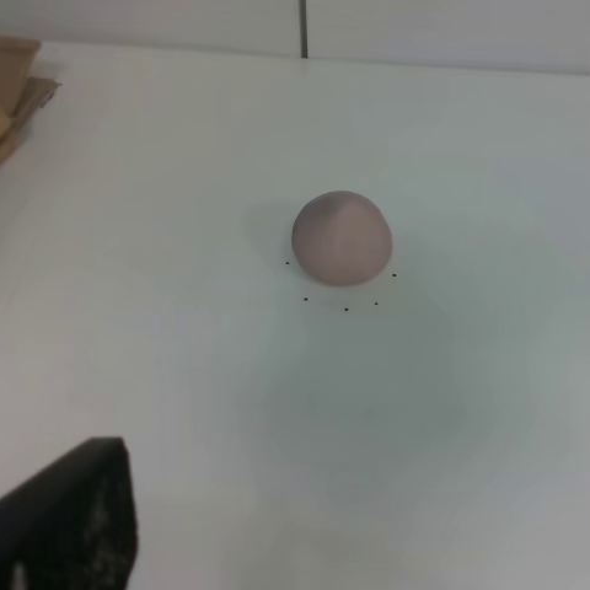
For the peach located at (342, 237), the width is 2.6 inches.
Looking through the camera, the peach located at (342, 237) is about 18.9 inches away.
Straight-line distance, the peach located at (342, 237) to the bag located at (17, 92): 12.3 inches.
